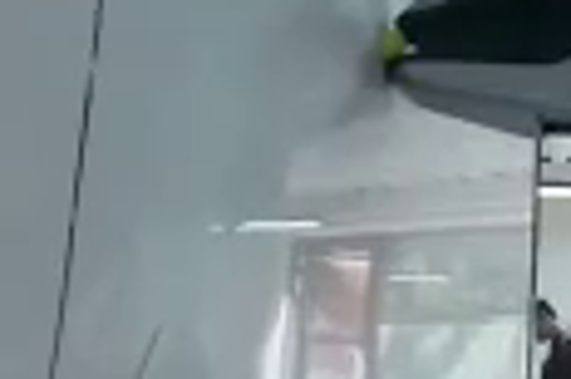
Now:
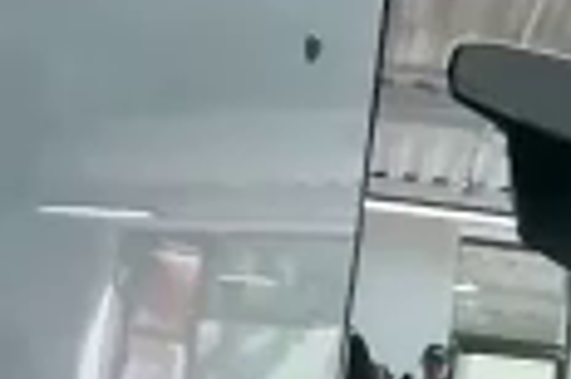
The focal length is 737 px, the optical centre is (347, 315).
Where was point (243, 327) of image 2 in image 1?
[419, 326]
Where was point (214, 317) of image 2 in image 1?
[389, 319]
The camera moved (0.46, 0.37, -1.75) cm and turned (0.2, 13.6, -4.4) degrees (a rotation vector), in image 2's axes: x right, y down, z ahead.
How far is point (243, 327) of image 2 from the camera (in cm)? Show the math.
Same point in image 1: (419, 326)
Lens distortion: small
With the camera's turn undone = (419, 326) rotated by (-0.2, -13.6, 4.4) degrees = (242, 327)
Parallax in x = 242 - 243 = -1 px, too small to triangulate
Estimated depth ≈ 44.4 cm
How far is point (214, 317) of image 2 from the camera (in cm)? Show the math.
Same point in image 1: (389, 319)
Lens distortion: small
With the camera's turn undone = (389, 319) rotated by (-0.2, -13.6, 4.4) degrees = (212, 318)
Parallax in x = 212 - 214 = -2 px, too small to triangulate
Estimated depth ≈ 39.6 cm
